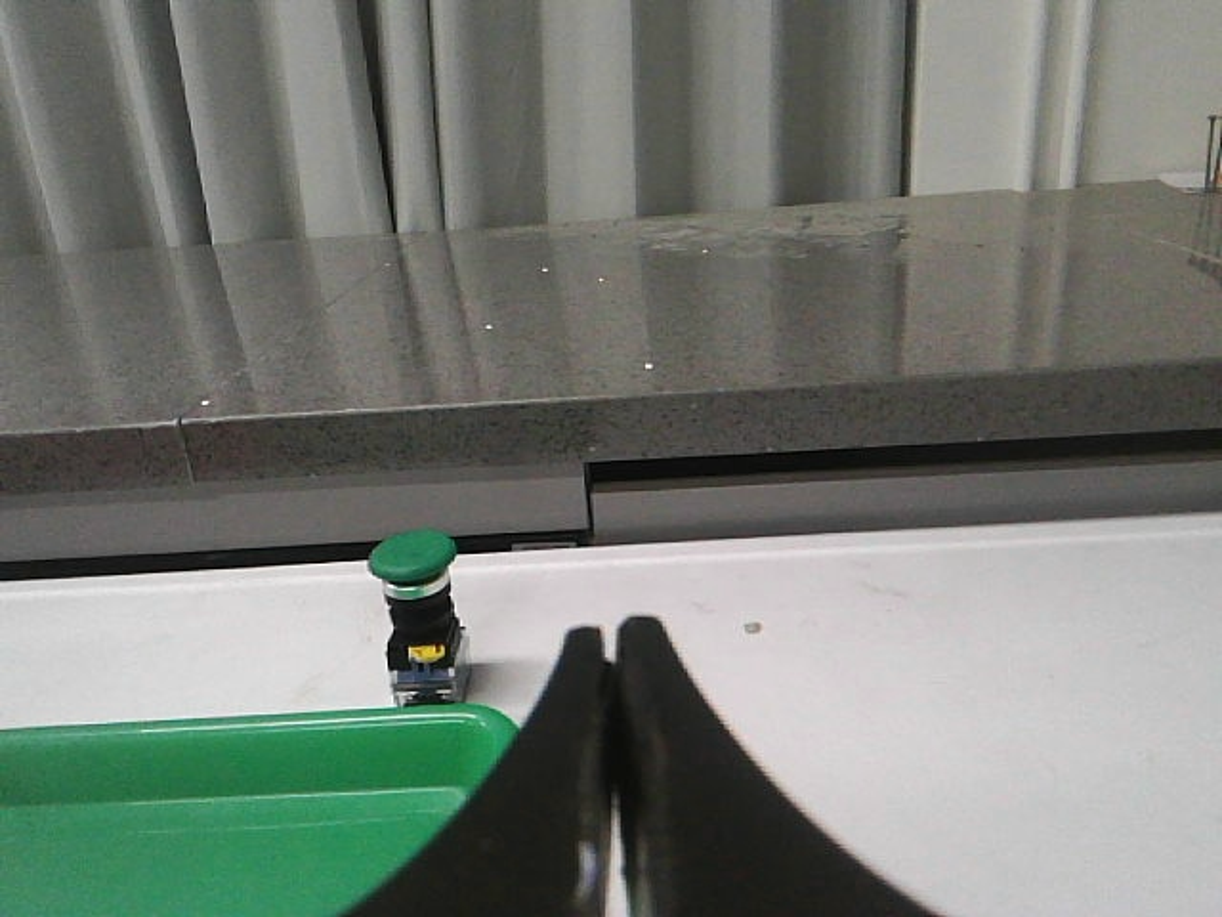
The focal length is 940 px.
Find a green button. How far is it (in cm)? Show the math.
Position in the image: (417, 554)
Edge pixels: (371, 556), (453, 556)
Apparent size = 453 - 371 = 82 px
Actual size ≈ 3.6 cm
Distance from the camera = focal length * actual size / apparent size = 940 * 3.6 / 82 = 41.3 cm
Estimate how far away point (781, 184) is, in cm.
108.8
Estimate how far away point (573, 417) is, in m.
0.525
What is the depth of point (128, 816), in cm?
38.4
